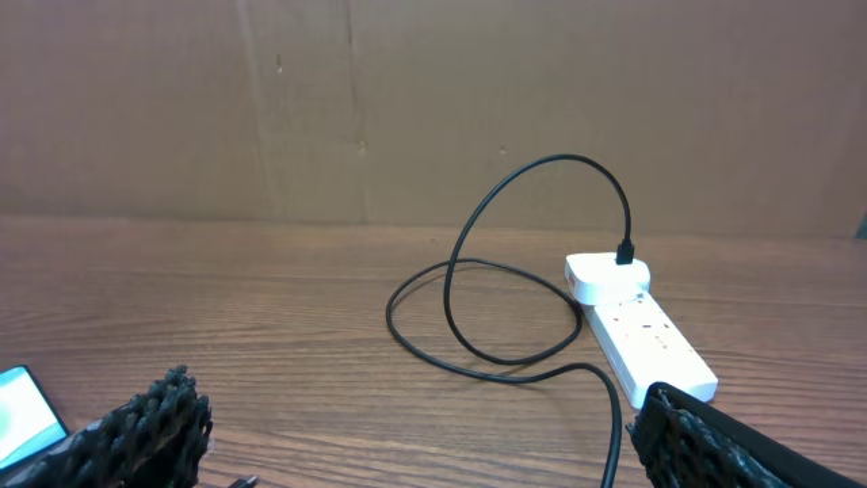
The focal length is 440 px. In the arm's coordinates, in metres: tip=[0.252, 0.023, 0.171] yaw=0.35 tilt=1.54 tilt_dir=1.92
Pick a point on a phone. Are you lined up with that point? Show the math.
Phone: at (34, 429)
Going straight down, the gripper lands: below the image
Gap right in the image ~ -0.285 m
Gap up in the image ~ 0.148 m
Image right, in the arm's axes = (cos(yaw), sin(yaw)) = (cos(0.35), sin(0.35)) = (0.939, 0.343)
Image up, in the arm's axes = (-sin(yaw), cos(yaw)) = (-0.343, 0.939)
Move = gap right * image right + gap up * image up = -0.285 * (0.939, 0.343) + 0.148 * (-0.343, 0.939) = (-0.318, 0.041) m
Target = tip + move = (0.252, 0.023) + (-0.318, 0.041) = (-0.066, 0.064) m
Length of the move = sqrt((-0.318)**2 + 0.041**2) = 0.321 m
Lined up (within 0.02 m)? 0.321 >= 0.02, so no
